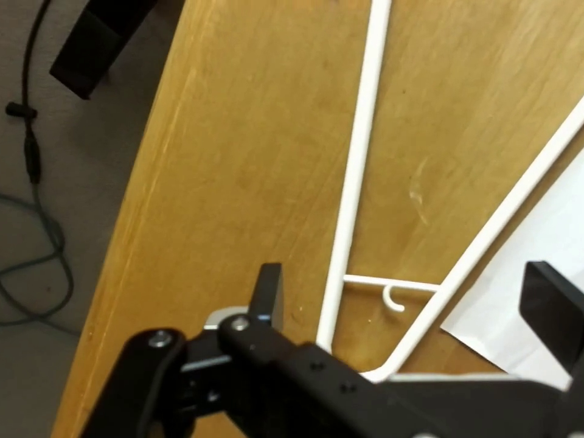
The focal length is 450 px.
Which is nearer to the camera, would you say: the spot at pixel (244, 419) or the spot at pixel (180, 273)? the spot at pixel (244, 419)
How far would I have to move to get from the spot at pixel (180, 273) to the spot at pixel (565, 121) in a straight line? 200 millimeters
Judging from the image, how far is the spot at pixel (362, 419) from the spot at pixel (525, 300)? 106 millimeters
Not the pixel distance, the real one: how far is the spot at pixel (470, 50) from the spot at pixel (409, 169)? 59 millimeters
